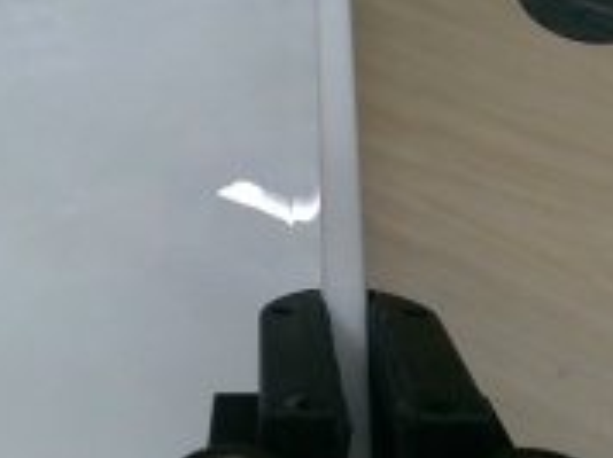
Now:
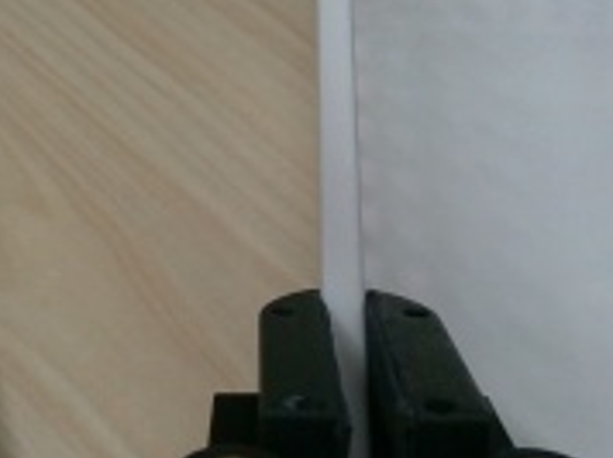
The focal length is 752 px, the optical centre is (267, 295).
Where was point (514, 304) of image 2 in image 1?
[96, 404]
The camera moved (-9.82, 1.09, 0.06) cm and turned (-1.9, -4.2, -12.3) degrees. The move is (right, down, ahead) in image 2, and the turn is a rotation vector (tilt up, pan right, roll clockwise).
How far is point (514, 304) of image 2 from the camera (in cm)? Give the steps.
Match in image 1: (96, 404)
Lens distortion: small
Corrected for the turn = (96, 404) rotated by (1.9, 4.2, 12.3) degrees = (137, 345)
Shift in x = 137 - 514 = -377 px
Pixels from centre = 137 - 267 = -130 px
Depth = (focal length · move right - pixels from centre · move ahead) / shift = (752 · (-9.82) - (-130) · 0.06) / (-377) = (-7384.64 - (-7.8)) / (-377) = -7376.84 / (-377) = 19.6 cm
